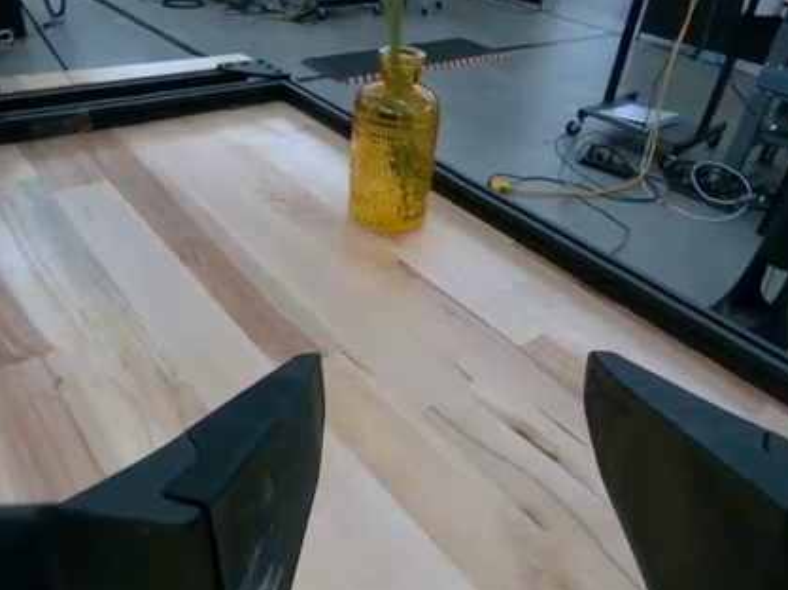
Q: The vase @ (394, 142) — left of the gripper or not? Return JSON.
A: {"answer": true}
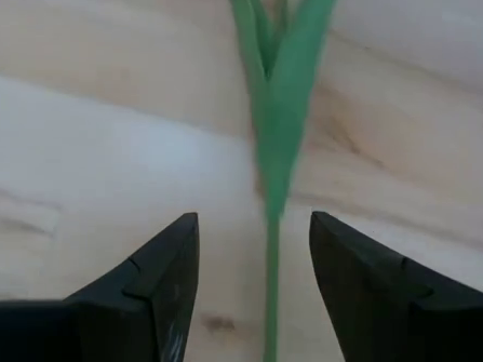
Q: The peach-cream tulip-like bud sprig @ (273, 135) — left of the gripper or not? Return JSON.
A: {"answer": false}
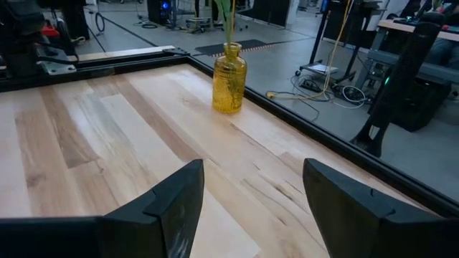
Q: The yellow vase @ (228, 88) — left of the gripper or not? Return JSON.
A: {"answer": true}
